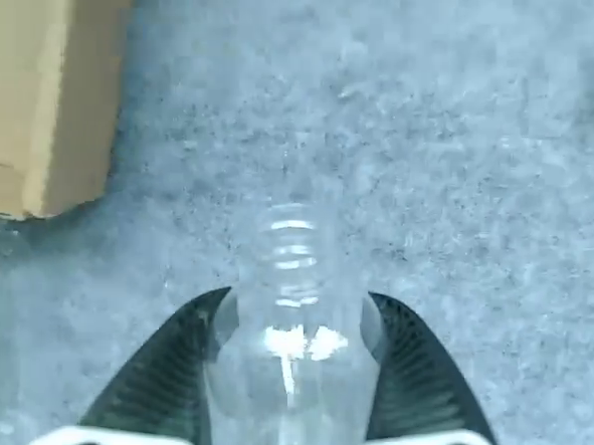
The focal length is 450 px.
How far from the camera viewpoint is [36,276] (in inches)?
6.60

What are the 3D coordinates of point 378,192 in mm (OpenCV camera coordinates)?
(28, -10, 155)

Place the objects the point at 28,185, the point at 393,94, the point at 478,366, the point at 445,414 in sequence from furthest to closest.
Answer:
the point at 478,366 > the point at 393,94 > the point at 28,185 > the point at 445,414

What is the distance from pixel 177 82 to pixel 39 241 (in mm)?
75

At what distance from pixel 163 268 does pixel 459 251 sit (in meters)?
0.106

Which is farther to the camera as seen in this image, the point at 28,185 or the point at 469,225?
the point at 469,225

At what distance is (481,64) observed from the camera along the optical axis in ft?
0.468

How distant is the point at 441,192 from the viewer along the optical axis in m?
0.154

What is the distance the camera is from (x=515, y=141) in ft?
0.487

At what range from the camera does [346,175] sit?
154mm

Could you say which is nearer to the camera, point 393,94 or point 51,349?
point 393,94

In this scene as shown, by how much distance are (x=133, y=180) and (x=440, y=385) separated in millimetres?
119

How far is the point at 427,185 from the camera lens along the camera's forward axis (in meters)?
0.154

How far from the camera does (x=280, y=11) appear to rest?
0.142 meters

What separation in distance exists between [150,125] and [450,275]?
4.58 inches

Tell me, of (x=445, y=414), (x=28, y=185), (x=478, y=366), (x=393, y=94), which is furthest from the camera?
(x=478, y=366)

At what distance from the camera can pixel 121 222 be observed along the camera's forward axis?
0.162 metres

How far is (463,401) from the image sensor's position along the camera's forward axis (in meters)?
0.083

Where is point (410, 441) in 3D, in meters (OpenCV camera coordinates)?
(0.019, 0.036, 0.075)

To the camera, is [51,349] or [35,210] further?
[51,349]

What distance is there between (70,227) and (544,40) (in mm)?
170

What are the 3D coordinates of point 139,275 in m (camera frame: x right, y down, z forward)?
(-0.057, 0.019, 0.166)

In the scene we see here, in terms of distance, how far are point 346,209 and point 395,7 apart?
0.217 ft
